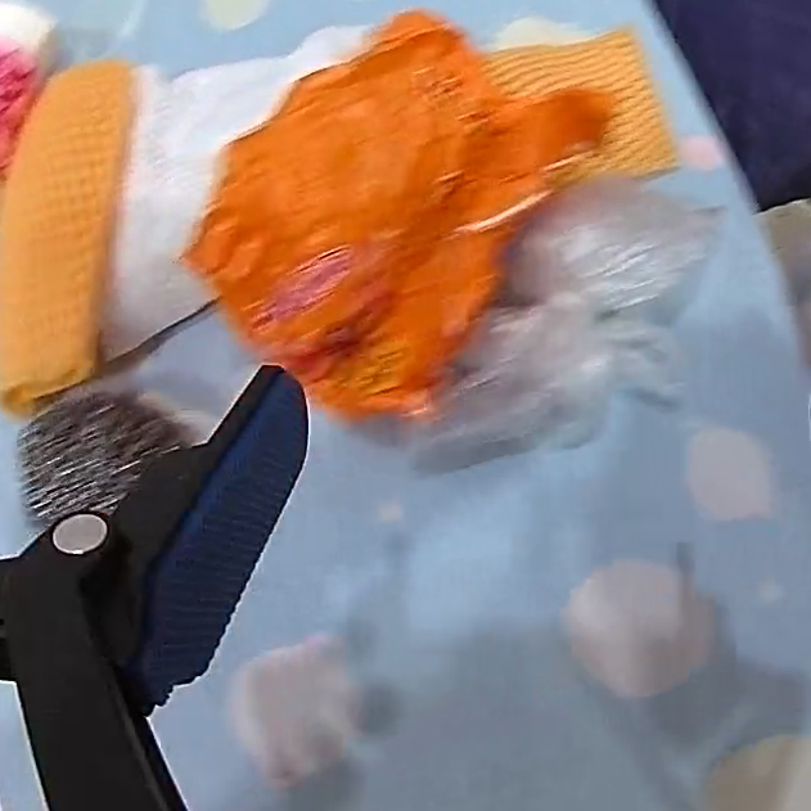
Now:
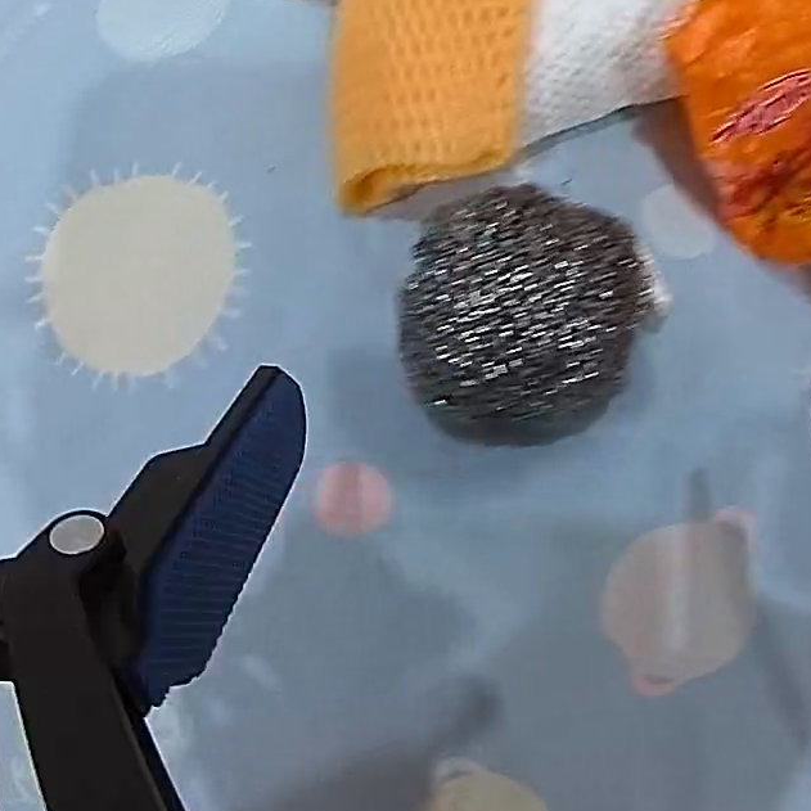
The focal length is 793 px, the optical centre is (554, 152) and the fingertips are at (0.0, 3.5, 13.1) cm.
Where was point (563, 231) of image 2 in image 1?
[105, 432]
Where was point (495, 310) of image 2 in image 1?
[58, 502]
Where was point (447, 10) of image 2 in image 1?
[41, 255]
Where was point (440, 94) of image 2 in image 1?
[39, 325]
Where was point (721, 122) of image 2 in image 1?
[257, 312]
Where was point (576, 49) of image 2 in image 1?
[152, 264]
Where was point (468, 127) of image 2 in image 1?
[60, 350]
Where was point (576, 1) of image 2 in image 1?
[153, 220]
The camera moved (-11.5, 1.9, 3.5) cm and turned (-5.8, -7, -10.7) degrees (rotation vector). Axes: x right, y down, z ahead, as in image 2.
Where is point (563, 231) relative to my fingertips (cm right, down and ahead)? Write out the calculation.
Same point in image 1: (105, 432)
Lens distortion: too large to triangulate
Estimated depth ≈ 17.0 cm
Right of the camera = (x - centre x) * depth / focal length = (563 - 554) * 17.0 / 793 = 0.2 cm
Down from the camera = (y - centre y) * depth / focal length = (231 - 152) * 17.0 / 793 = 1.7 cm
Offset = (right, down, depth) - fingertips = (0.2, 1.7, 17.0) - (0.0, 3.5, 13.1) = (0.2, -1.8, 3.9) cm
Between the fingers? no
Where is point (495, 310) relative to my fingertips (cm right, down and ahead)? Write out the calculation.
Same point in image 1: (58, 502)
Lens distortion: too large to triangulate
Estimated depth ≈ 16.0 cm
Right of the camera = (x - centre x) * depth / focal length = (495 - 554) * 16.0 / 793 = -1.2 cm
Down from the camera = (y - centre y) * depth / focal length = (310 - 152) * 16.0 / 793 = 3.2 cm
Offset = (right, down, depth) - fingertips = (-1.2, 3.2, 16.0) - (0.0, 3.5, 13.1) = (-1.2, -0.3, 2.9) cm
Between the fingers? no
